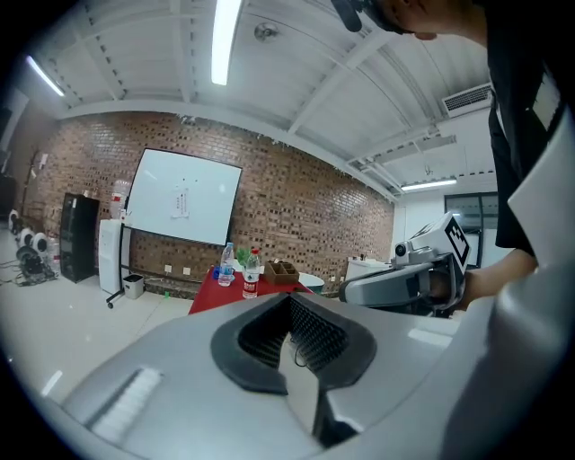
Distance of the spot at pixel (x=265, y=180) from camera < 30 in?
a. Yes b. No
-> b.
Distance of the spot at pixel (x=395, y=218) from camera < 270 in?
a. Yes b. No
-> a.
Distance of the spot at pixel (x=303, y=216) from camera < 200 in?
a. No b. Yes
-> b.
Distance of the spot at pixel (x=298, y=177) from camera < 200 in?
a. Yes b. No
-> a.
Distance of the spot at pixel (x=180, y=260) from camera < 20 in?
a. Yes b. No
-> b.
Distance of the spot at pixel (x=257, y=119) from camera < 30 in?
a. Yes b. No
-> b.
